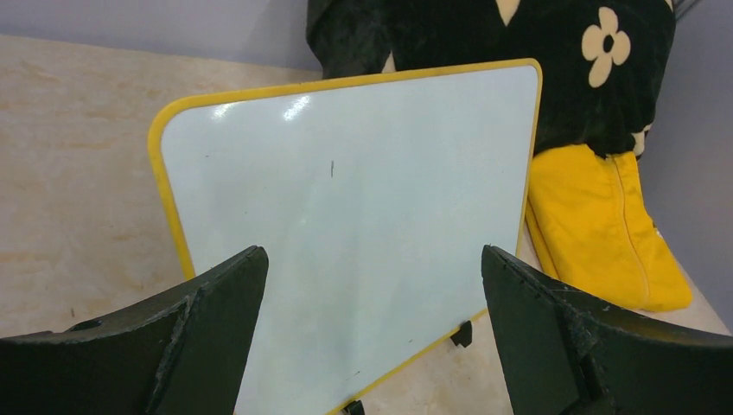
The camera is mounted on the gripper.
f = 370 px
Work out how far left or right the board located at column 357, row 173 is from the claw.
left: 1.1cm
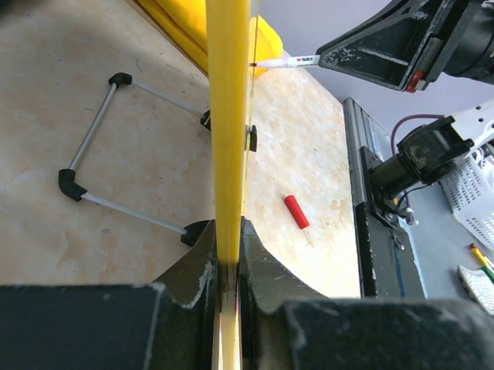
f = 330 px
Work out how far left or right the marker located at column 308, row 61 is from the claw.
right: 7.5cm
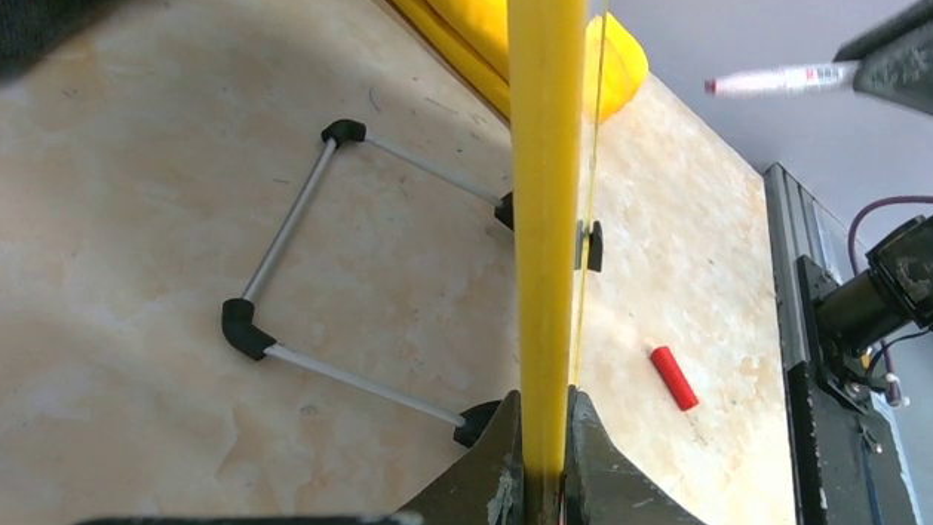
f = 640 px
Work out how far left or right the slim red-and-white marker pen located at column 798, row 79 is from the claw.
right: 10.2cm
